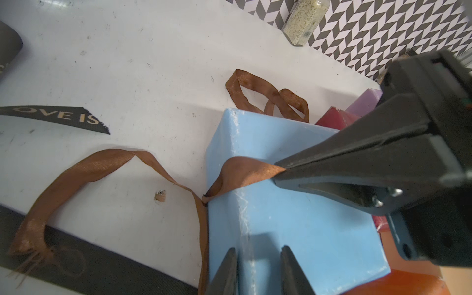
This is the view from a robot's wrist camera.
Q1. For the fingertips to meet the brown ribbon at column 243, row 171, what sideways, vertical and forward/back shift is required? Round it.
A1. 0 centimeters left; 3 centimeters up; 3 centimeters forward

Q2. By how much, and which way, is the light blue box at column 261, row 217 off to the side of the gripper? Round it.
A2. 1 centimeter right

